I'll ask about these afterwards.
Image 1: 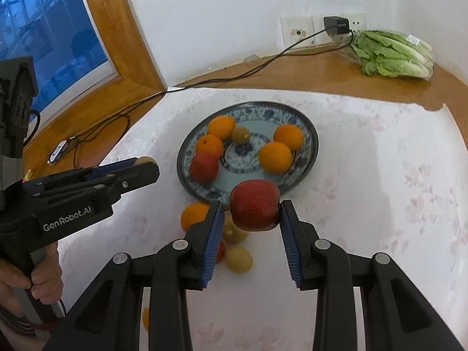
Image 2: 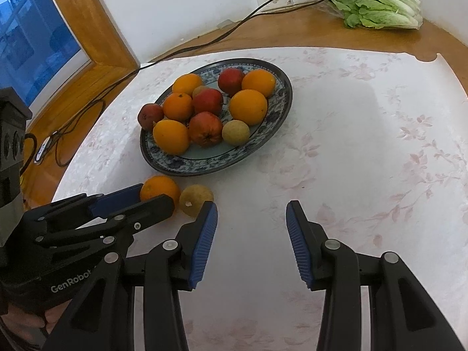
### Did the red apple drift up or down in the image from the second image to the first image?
down

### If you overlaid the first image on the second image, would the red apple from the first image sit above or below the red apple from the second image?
below

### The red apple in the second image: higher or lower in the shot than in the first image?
higher

